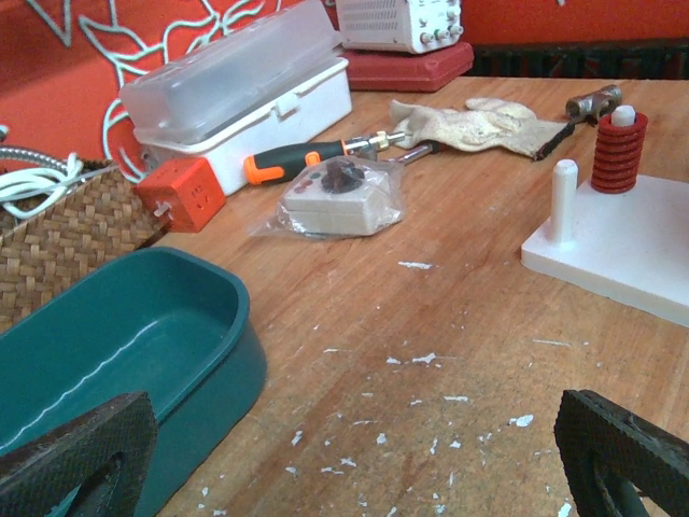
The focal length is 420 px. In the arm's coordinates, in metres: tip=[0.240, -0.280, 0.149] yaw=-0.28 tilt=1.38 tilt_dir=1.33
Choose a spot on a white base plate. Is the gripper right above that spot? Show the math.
White base plate: pixel (628, 253)
Where the gripper would land: below the picture
Gap right in the picture ≈ 0.152 m
Gap up in the picture ≈ 0.160 m
Picture right, in the arm's axes = (cos(yaw), sin(yaw)) = (cos(-0.28), sin(-0.28)) = (0.961, -0.276)
Picture up, in the arm's axes = (-sin(yaw), cos(yaw)) = (0.276, 0.961)
Move = gap right · picture right + gap up · picture up = 0.152 · (0.961, -0.276) + 0.160 · (0.276, 0.961) = (0.190, 0.112) m
Goal = tip + move = (0.240, -0.280) + (0.190, 0.112) = (0.430, -0.168) m
Length of the move = √(0.190² + 0.112²) = 0.221 m
Lined up (within 0.02 m)? 0.221 ≥ 0.02, so no
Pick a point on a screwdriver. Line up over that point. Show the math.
Screwdriver: pixel (281, 164)
Where the gripper would land: below the picture
Gap right in the picture ≈ -0.104 m
Gap up in the picture ≈ 0.385 m
Picture right, in the arm's axes = (cos(yaw), sin(yaw)) = (cos(-0.28), sin(-0.28)) = (0.961, -0.276)
Picture up, in the arm's axes = (-sin(yaw), cos(yaw)) = (0.276, 0.961)
Move = gap right · picture right + gap up · picture up = -0.104 · (0.961, -0.276) + 0.385 · (0.276, 0.961) = (0.006, 0.399) m
Goal = tip + move = (0.240, -0.280) + (0.006, 0.399) = (0.246, 0.119) m
Length of the move = √(0.006² + 0.399²) = 0.399 m
Already lined up (within 0.02 m)? 0.399 ≥ 0.02, so no
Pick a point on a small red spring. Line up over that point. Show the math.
Small red spring: pixel (618, 144)
Where the gripper would land: below the picture
Gap right in the picture ≈ 0.172 m
Gap up in the picture ≈ 0.225 m
Picture right, in the arm's axes = (cos(yaw), sin(yaw)) = (cos(-0.28), sin(-0.28)) = (0.961, -0.276)
Picture up, in the arm's axes = (-sin(yaw), cos(yaw)) = (0.276, 0.961)
Move = gap right · picture right + gap up · picture up = 0.172 · (0.961, -0.276) + 0.225 · (0.276, 0.961) = (0.227, 0.169) m
Goal = tip + move = (0.240, -0.280) + (0.227, 0.169) = (0.467, -0.111) m
Length of the move = √(0.227² + 0.169²) = 0.283 m
Already lined up (within 0.02 m)? 0.283 ≥ 0.02, so no
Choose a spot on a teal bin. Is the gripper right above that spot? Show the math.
Teal bin: pixel (156, 323)
Where the gripper would land: below the picture
Gap right in the picture ≈ -0.192 m
Gap up in the picture ≈ 0.183 m
Picture right, in the arm's axes = (cos(yaw), sin(yaw)) = (cos(-0.28), sin(-0.28)) = (0.961, -0.276)
Picture up, in the arm's axes = (-sin(yaw), cos(yaw)) = (0.276, 0.961)
Move = gap right · picture right + gap up · picture up = -0.192 · (0.961, -0.276) + 0.183 · (0.276, 0.961) = (-0.134, 0.229) m
Goal = tip + move = (0.240, -0.280) + (-0.134, 0.229) = (0.106, -0.051) m
Length of the move = √((-0.134)² + 0.229²) = 0.265 m
Lined up (within 0.02 m)? 0.265 ≥ 0.02, so no
